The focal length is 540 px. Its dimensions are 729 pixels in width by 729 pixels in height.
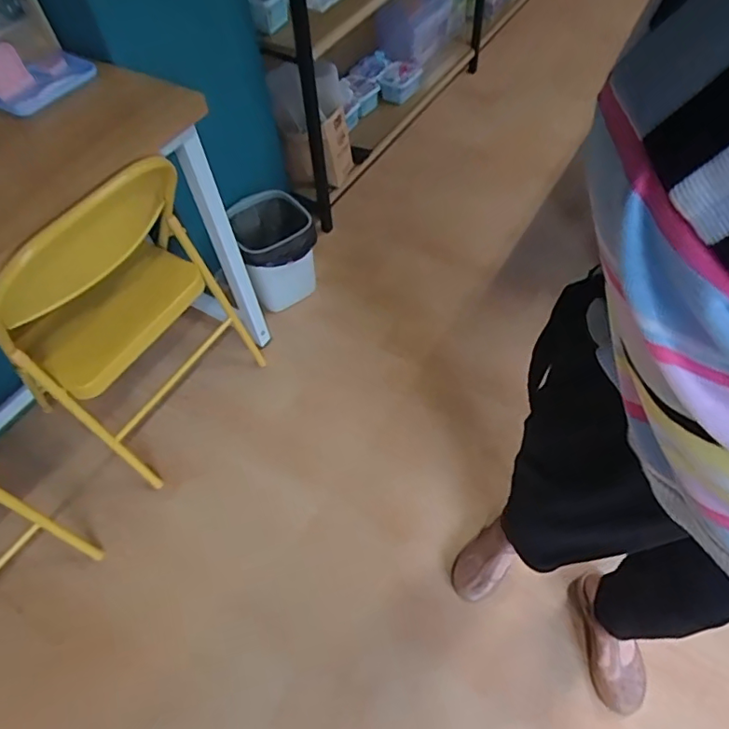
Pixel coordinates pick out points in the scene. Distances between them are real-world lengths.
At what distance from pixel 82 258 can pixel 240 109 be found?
0.71m

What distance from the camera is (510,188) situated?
2105mm

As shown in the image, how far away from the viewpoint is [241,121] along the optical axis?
1.46 metres

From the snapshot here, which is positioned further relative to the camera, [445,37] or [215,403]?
[445,37]

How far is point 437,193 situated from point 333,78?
0.58 meters

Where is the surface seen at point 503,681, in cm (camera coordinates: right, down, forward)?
(28.5, 64.9, 110.0)

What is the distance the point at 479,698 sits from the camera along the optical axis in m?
1.09

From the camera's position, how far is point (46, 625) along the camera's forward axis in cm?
119.8

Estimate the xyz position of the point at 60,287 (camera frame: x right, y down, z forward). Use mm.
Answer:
(-542, -137, 960)

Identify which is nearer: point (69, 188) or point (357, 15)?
point (69, 188)

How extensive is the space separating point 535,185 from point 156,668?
6.520ft

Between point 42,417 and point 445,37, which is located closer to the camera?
point 42,417

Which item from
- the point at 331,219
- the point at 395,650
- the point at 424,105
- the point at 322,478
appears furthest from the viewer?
the point at 424,105

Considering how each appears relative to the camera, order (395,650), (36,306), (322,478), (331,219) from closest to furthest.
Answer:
(36,306) < (395,650) < (322,478) < (331,219)

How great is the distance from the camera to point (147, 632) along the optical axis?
45.38 inches

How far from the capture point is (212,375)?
150.7 centimetres

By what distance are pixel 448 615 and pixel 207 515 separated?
0.61m

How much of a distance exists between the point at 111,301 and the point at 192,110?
1.540 feet

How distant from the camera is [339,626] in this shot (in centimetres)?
115.9

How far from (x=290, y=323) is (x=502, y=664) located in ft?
3.48

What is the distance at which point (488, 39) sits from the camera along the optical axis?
2477mm

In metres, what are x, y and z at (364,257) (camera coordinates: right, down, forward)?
(-0.002, -0.373, 1.882)

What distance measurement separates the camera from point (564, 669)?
43.55 inches
